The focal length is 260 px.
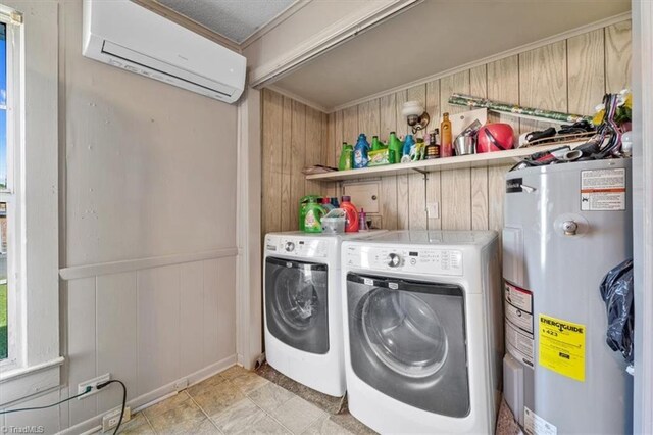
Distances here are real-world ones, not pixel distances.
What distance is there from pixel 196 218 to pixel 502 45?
7.36 ft

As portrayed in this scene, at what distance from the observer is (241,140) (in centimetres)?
193

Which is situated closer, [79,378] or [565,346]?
[565,346]

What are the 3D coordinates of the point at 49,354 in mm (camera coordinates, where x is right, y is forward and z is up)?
(-1283, 1207, -636)

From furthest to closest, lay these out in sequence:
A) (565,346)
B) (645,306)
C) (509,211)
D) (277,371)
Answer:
1. (277,371)
2. (509,211)
3. (565,346)
4. (645,306)

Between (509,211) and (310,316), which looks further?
(310,316)

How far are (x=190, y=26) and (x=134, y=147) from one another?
2.88 ft

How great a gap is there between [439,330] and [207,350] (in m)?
1.53

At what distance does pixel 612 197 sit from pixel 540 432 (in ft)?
2.98

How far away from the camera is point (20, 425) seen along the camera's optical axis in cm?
115

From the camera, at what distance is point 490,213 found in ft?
5.73

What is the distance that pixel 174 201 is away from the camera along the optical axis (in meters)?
1.64

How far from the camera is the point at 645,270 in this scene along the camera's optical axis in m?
0.63

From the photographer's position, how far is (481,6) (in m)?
1.32

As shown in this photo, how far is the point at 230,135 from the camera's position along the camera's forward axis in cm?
191

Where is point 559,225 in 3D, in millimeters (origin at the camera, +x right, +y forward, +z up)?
(831, 929, -27)

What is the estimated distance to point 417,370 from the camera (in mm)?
1172

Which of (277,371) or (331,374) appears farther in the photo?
(277,371)

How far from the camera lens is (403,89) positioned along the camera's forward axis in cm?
214

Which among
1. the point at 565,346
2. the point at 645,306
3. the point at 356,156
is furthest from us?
the point at 356,156

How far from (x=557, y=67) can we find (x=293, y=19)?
1602 mm

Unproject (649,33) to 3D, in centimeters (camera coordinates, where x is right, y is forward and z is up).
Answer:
(76, 61, 43)

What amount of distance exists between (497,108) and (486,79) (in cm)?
25
